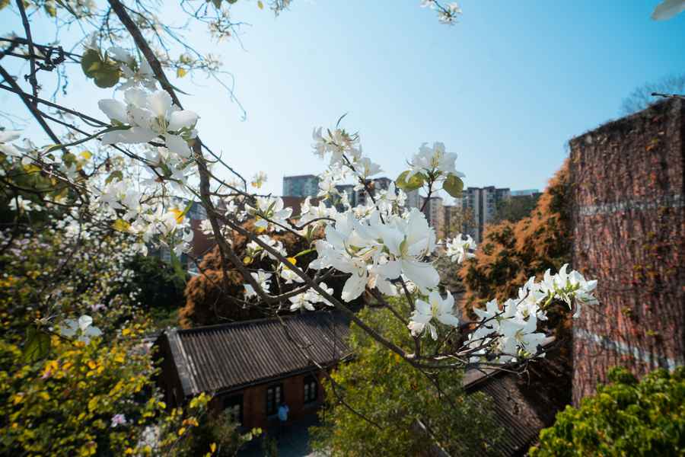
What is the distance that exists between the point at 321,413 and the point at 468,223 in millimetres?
26802

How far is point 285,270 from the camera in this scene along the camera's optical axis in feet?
4.91

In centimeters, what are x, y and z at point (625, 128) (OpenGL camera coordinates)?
(319, 113, -354)

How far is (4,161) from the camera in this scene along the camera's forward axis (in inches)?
53.5

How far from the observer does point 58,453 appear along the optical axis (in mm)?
2527

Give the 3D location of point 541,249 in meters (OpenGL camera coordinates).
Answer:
(3.87, -0.41, -6.09)

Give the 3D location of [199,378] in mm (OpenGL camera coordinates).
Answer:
(-2993, -3137, -6578)

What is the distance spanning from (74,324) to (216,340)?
22.9ft

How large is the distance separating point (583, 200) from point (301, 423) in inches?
310

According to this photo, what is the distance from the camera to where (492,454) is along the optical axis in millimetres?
4641

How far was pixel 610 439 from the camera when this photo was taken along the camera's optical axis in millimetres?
1990

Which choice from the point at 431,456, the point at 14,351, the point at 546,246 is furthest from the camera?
the point at 546,246

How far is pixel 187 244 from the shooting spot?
5.55 ft

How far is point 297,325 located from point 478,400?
17.8 feet

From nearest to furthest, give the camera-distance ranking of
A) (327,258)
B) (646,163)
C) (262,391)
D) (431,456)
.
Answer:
(327,258)
(646,163)
(431,456)
(262,391)

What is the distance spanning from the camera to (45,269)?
4.64 m

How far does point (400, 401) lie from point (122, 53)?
448 centimetres

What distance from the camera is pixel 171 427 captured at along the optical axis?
4.61 metres

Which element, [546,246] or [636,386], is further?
[546,246]

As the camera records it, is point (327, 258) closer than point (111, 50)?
Yes

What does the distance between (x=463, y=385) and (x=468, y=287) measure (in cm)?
213

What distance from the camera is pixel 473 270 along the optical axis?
696cm
